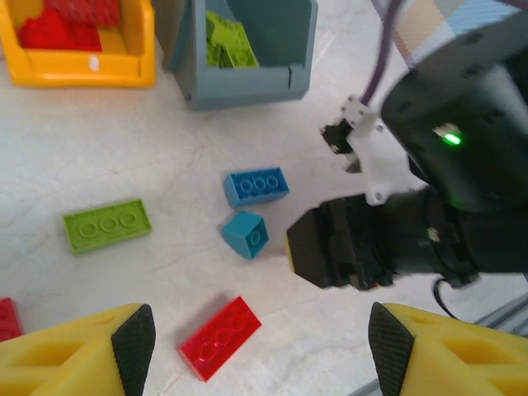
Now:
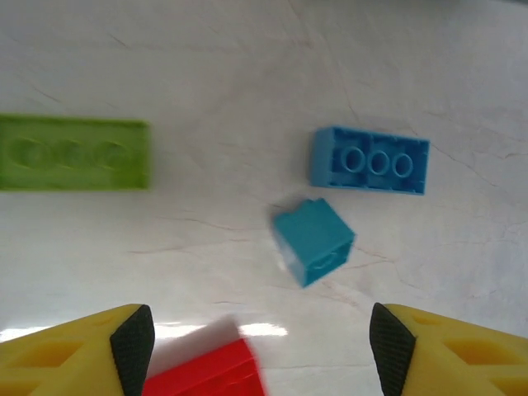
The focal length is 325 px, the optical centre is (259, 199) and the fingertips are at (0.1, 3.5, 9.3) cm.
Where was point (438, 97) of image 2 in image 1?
[279, 150]
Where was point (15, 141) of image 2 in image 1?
[76, 226]
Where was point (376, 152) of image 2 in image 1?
[256, 179]
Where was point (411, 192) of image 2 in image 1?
[282, 191]
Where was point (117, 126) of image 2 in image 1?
[126, 205]
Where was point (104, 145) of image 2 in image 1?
[122, 215]
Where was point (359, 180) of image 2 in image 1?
[254, 194]
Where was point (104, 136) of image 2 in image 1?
[121, 211]
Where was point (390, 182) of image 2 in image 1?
[270, 190]
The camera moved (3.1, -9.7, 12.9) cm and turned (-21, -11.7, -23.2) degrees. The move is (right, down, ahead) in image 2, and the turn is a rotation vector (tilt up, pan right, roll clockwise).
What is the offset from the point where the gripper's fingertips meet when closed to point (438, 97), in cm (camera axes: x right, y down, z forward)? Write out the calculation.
Same point in image 1: (279, 150)
Lens distortion: small
Corrected for the turn = (279, 150) rotated by (21, 11.7, 23.2) degrees = (402, 42)
Disparity in y = 42 - 97 = -55 px
Pixels from centre = 42 - 199 = -157 px
Depth = (focal length · move down - pixels from centre · move ahead) / disparity = (325 · (-9.7) - (-157) · 12.9) / (-55) = (-3152.5 - (-2025.3)) / (-55) = -1127.2 / (-55) = 20.5 cm
Right of the camera ≈ 11.5 cm
Down from the camera ≈ -6.4 cm
From the fingertips = (right, down, depth) - fingertips = (11.5, -6.4, 20.5) - (0.1, 3.5, 9.3) = (11.4, -9.9, 11.2) cm
Between the fingers? no
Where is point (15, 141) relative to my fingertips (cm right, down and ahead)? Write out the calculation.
Same point in image 1: (76, 226)
Lens distortion: small
Corrected for the turn = (76, 226) rotated by (21, 11.7, 23.2) degrees = (172, 48)
Disparity in x = 172 - 15 = 157 px
Pixels from centre = 172 - 259 = -87 px
Depth = (focal length · move right - pixels from centre · move ahead) / disparity = (325 · 3.1 - (-87) · 12.9) / 157 = (1007.5 - (-1122.3)) / 157 = 2129.8 / 157 = 13.6 cm
Right of the camera ≈ -10.4 cm
Down from the camera ≈ -2.4 cm
From the fingertips = (right, down, depth) - fingertips = (-10.4, -2.4, 13.6) - (0.1, 3.5, 9.3) = (-10.5, -5.9, 4.3) cm
Between the fingers? no
